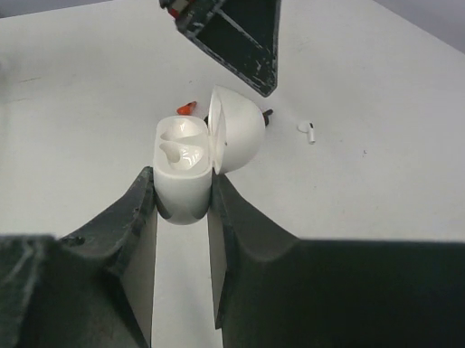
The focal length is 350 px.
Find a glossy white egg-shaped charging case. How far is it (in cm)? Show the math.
Position in the image: (189, 149)
Endpoints: (158, 196), (242, 96)
Size in pixels = sqrt((242 - 158)^2 + (196 - 96)^2) = 131 px
True size ≈ 4.7 cm
Depth = focal length * true size / size in pixels = 350 * 4.7 / 131 = 12.6 cm
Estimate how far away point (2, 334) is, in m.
0.029
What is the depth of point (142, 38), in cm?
56.8
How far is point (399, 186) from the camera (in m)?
0.363
